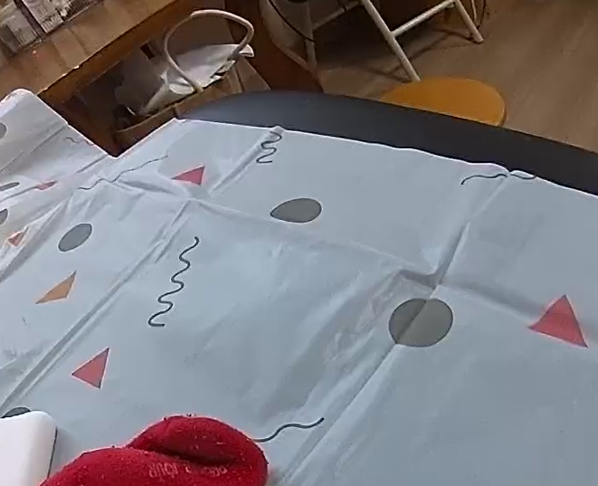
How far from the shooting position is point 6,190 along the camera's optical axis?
0.586 meters

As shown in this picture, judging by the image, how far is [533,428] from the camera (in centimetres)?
19.4

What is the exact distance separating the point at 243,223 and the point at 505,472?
22.1 cm

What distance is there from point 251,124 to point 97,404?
0.863 feet

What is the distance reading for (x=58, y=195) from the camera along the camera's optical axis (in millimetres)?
509

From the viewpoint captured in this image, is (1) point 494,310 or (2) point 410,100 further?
(2) point 410,100

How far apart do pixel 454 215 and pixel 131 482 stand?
8.34 inches

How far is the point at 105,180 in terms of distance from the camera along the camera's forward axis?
454mm

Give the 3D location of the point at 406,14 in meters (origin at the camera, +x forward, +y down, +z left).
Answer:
(1.746, -0.785, -0.380)

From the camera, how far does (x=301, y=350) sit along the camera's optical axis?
0.261 m

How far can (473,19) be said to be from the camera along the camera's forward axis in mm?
1687

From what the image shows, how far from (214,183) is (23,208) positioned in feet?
0.778

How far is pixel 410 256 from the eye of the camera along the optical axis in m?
0.284

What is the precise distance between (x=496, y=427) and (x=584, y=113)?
1280 mm

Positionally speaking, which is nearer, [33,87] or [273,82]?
[33,87]

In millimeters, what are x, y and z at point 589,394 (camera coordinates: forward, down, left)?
(197, 51, -119)

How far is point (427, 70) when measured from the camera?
156.1 centimetres

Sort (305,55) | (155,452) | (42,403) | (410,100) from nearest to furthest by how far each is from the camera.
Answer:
(155,452), (42,403), (410,100), (305,55)

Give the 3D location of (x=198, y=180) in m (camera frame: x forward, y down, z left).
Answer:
(0.407, -0.047, 0.072)

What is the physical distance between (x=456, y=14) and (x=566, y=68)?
41.6cm

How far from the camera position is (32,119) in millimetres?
668

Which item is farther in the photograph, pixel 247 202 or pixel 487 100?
pixel 487 100

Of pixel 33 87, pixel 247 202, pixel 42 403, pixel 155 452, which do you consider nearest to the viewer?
pixel 155 452
